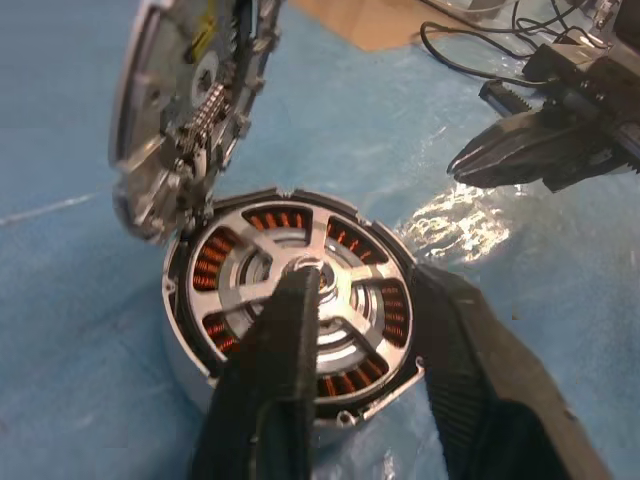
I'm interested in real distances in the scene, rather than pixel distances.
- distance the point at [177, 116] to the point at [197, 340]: 6.2 centimetres
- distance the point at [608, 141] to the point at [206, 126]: 19.0 centimetres
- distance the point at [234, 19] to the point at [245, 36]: 1.2 centimetres
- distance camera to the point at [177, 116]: 9.6 centimetres
